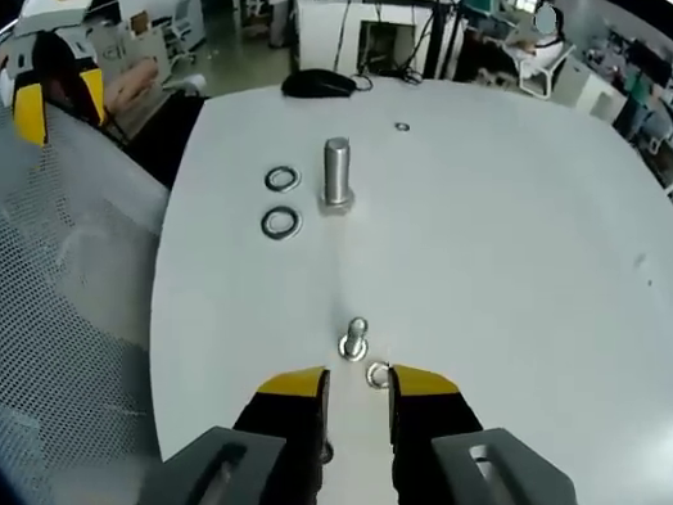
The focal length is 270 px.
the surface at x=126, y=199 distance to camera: 0.22 m
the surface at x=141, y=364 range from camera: 0.18 m
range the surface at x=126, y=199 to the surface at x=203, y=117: 0.20 m
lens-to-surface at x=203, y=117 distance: 0.34 m
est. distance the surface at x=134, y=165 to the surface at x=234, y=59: 3.37 m
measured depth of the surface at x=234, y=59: 2.52 m
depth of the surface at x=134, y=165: 0.22 m
